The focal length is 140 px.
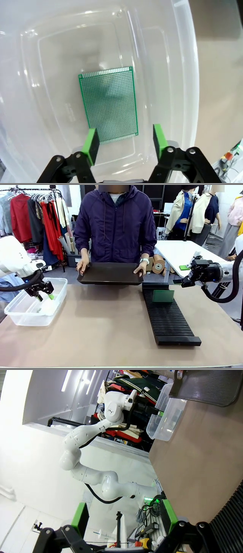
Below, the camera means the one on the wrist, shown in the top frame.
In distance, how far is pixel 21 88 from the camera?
0.172 metres

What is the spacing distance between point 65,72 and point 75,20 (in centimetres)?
7.6

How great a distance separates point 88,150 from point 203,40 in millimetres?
282

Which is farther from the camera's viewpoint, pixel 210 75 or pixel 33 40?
pixel 210 75

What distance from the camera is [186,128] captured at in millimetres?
275

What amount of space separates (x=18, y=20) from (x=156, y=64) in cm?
23.4

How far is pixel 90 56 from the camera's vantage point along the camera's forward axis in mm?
188

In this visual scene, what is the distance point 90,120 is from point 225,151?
19.89 inches

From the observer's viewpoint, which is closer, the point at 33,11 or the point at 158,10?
the point at 33,11

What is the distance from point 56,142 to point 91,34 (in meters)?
0.181

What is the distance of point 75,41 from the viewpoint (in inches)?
6.98

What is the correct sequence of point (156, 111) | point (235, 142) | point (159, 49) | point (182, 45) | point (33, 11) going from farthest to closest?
point (235, 142), point (156, 111), point (159, 49), point (33, 11), point (182, 45)

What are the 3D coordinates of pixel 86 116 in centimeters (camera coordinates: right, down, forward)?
(-5.4, 3.6, 20.9)

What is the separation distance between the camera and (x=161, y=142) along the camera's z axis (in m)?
0.108

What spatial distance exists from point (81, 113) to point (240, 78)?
43.5 centimetres

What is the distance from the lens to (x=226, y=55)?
260mm

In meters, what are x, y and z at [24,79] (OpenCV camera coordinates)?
(-0.145, -0.021, 0.170)

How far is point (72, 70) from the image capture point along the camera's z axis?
0.613ft

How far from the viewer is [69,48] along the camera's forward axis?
0.178 m

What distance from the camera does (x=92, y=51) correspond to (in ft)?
0.614

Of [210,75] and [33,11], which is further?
[210,75]

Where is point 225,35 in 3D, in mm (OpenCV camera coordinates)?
(258, -142, 247)

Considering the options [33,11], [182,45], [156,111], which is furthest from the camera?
[156,111]
